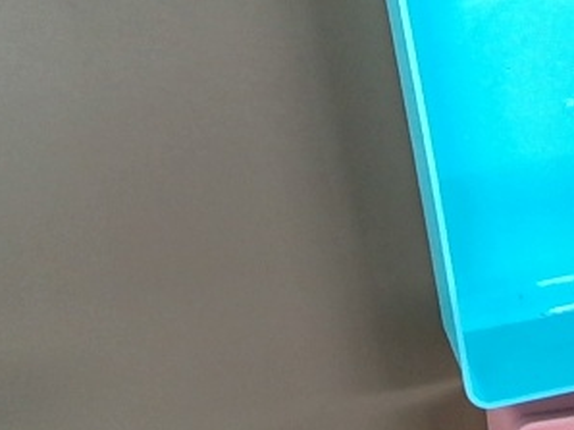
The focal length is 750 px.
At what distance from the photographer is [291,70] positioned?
1.681ft

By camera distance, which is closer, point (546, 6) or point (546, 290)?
point (546, 6)

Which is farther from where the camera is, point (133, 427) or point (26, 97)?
point (133, 427)

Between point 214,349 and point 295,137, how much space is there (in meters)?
0.17

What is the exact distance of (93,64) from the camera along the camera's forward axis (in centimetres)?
50.7

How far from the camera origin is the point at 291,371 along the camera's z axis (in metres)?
0.56

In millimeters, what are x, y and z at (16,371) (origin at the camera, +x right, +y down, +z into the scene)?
(-203, 117, 549)

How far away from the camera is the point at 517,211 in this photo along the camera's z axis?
1.767ft

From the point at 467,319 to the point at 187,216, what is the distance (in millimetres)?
218

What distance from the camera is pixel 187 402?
0.56 metres

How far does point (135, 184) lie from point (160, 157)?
26 mm

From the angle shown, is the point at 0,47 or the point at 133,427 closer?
the point at 0,47

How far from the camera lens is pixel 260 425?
56.3 cm

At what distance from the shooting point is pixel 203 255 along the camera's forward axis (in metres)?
0.54

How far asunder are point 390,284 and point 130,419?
0.723 ft

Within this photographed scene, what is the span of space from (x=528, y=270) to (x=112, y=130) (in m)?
0.32

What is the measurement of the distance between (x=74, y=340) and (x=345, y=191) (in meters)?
0.23

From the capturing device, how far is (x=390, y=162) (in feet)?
1.73

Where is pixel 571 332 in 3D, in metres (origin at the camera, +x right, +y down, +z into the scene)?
(0.196, 0.081, 0.522)

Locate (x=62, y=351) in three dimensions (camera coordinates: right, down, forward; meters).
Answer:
(-0.167, 0.102, 0.547)

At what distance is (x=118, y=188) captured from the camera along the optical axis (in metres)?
0.53
